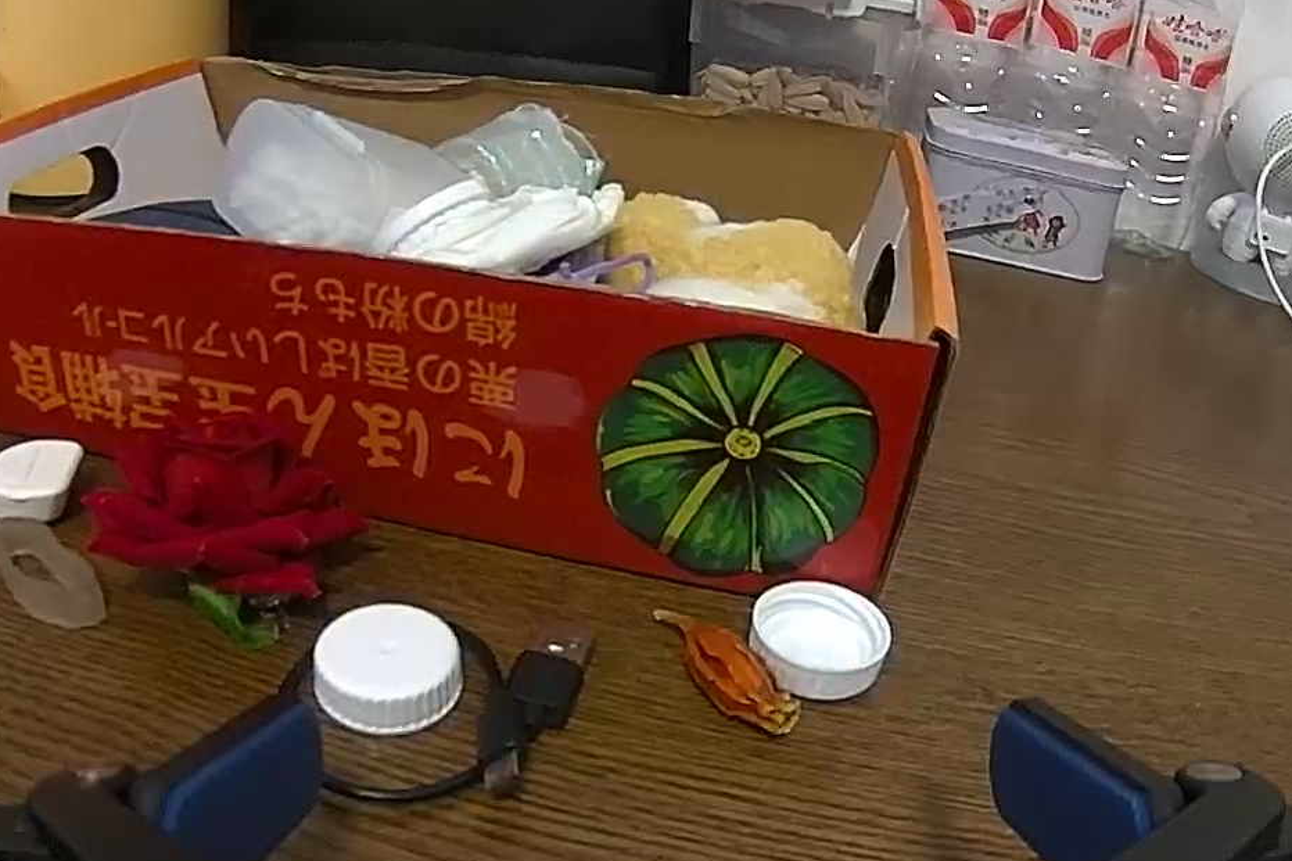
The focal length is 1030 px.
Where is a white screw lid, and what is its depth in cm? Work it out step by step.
Pixel: (383, 666)
Edges: (313, 669), (462, 669)
Size in pixels = 462 - 313 = 149 px
Actual size ≈ 3.0 cm
Depth = focal length * actual size / size in pixels = 1030 * 3.0 / 149 = 20.7 cm
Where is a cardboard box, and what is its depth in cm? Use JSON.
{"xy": [614, 429], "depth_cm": 22.3}
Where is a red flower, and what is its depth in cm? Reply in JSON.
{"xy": [222, 498], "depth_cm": 20.4}
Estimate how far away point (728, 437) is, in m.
0.22
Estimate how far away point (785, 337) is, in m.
0.20
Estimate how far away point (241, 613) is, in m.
0.21
